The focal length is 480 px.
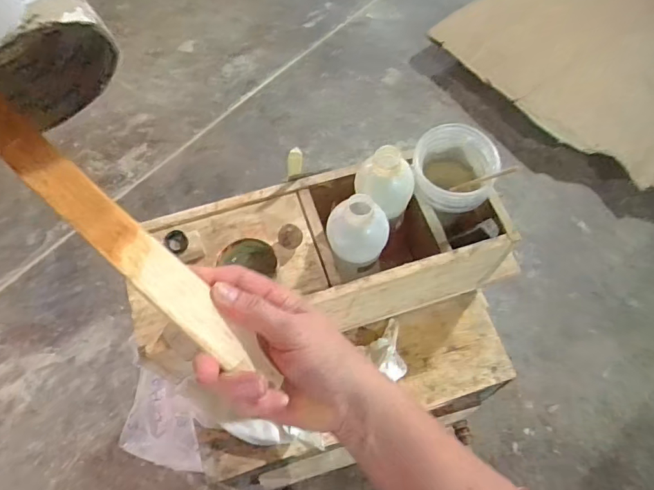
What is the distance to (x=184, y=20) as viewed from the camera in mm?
1886

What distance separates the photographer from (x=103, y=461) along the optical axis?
1.228 metres

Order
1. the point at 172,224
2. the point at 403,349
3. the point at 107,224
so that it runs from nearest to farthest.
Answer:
1. the point at 107,224
2. the point at 172,224
3. the point at 403,349

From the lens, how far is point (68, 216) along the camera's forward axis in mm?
246

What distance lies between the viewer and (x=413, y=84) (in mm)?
1542

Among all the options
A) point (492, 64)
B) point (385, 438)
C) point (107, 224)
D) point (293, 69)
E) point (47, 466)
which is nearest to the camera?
point (107, 224)

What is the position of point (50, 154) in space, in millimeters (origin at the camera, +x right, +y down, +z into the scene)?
(-146, -48, 252)

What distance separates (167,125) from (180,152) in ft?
0.410

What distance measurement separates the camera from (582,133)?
55.63 inches

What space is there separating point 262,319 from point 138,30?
2023mm

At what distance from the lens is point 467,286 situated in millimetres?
762

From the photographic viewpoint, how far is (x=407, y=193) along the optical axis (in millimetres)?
662

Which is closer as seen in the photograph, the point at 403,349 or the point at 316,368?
the point at 316,368

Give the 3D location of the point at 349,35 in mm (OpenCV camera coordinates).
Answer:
(84, -769, 1746)

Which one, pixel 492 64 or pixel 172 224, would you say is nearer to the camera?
pixel 172 224

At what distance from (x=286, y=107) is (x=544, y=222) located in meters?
0.906

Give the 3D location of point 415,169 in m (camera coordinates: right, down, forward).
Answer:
(0.122, -0.105, 0.661)

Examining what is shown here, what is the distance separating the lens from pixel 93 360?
1308 millimetres

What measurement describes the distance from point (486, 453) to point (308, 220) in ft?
3.415

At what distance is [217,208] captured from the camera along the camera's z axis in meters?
0.680

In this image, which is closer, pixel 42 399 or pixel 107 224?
pixel 107 224

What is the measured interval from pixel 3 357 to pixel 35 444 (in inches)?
10.50

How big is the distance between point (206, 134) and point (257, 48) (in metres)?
0.396
